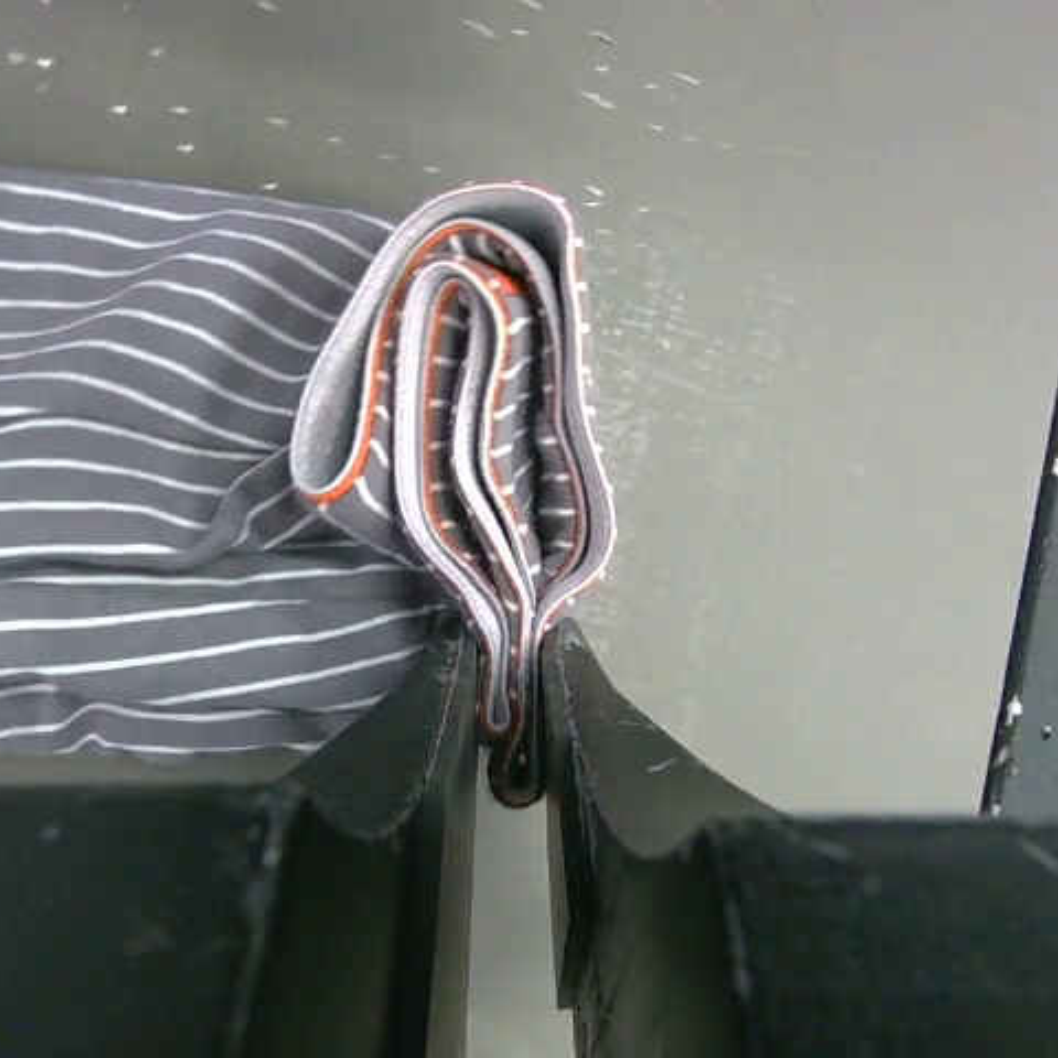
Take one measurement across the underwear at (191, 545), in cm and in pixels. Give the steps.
Real size ≈ 9.6 cm
Edge pixels: (181, 758), (209, 192)
Size in the image = √((209 − 181)² + (758 − 192)²) = 567 px
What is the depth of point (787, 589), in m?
0.173
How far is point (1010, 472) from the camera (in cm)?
18.3
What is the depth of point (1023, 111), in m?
0.187
